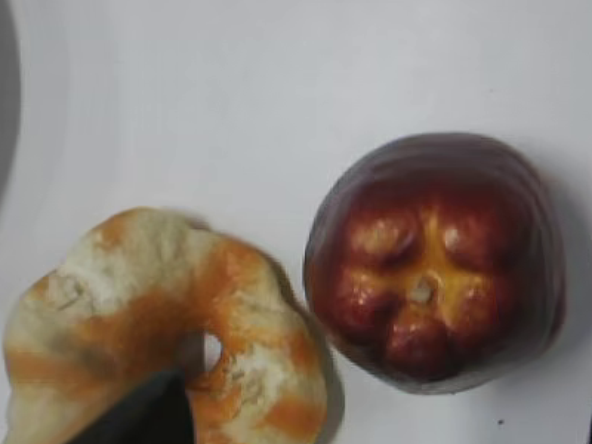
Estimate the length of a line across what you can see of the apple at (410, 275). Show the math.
Actual size: about 6.1 cm
Edges: (320, 320), (549, 206)
Size in pixels = sqrt((549 - 320)^2 + (320 - 206)^2) = 256 px
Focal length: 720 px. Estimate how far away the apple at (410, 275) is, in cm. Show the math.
Distance from the camera = focal length * actual size / size in pixels = 720 * 6.1 / 256 = 17.2 cm
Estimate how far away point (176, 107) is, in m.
0.244
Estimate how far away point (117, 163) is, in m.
0.251
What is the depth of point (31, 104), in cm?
25.5
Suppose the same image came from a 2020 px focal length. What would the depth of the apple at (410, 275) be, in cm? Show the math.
Distance from the camera = focal length * actual size / size in pixels = 2020 * 6.1 / 256 = 48.1 cm
